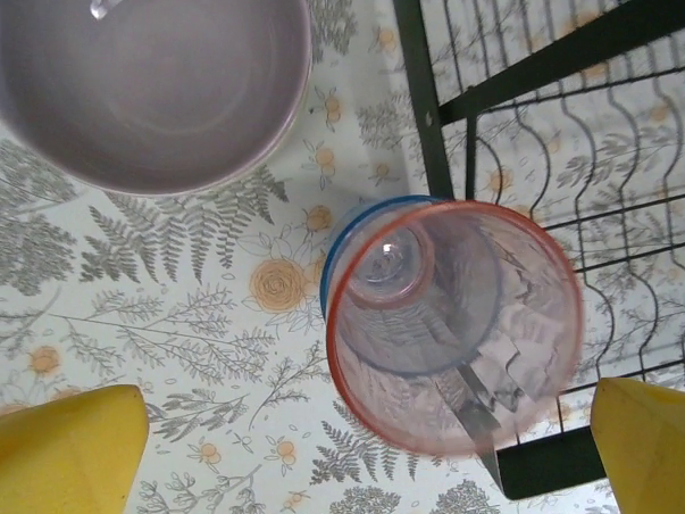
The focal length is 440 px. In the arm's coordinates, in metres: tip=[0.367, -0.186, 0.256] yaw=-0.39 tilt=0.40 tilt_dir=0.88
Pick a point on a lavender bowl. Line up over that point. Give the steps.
Lavender bowl: pixel (153, 81)
Going straight down, the gripper lands at: (348, 343)
Offset right in the picture ≈ -0.109 m
Offset up in the picture ≈ 0.128 m
Picture right, in the arm's axes = (cos(yaw), sin(yaw)) = (cos(-0.39), sin(-0.39)) = (0.925, -0.380)
Picture up, in the arm's axes = (-sin(yaw), cos(yaw)) = (0.380, 0.925)
Move = offset right * picture right + offset up * picture up = -0.109 * (0.925, -0.380) + 0.128 * (0.380, 0.925) = (-0.052, 0.160) m
New position = tip + move = (0.367, -0.186) + (-0.052, 0.160) = (0.315, -0.026) m
Length of the move = sqrt((-0.052)^2 + 0.160^2) = 0.168 m
Lined up before moving (within 0.02 m)? 0.168 >= 0.02, so no
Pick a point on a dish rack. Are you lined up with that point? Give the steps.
Dish rack: pixel (668, 173)
Going straight down, the gripper lands at: (348, 343)
Offset right in the picture ≈ 0.273 m
Offset up in the picture ≈ 0.066 m
Picture right, in the arm's axes = (cos(yaw), sin(yaw)) = (cos(-0.39), sin(-0.39)) = (0.925, -0.380)
Picture up, in the arm's axes = (-sin(yaw), cos(yaw)) = (0.380, 0.925)
Move = offset right * picture right + offset up * picture up = 0.273 * (0.925, -0.380) + 0.066 * (0.380, 0.925) = (0.278, -0.043) m
New position = tip + move = (0.367, -0.186) + (0.278, -0.043) = (0.645, -0.229) m
Length of the move = sqrt(0.278^2 + (-0.043)^2) = 0.281 m
Lined up (within 0.02 m)? 0.281 >= 0.02, so no
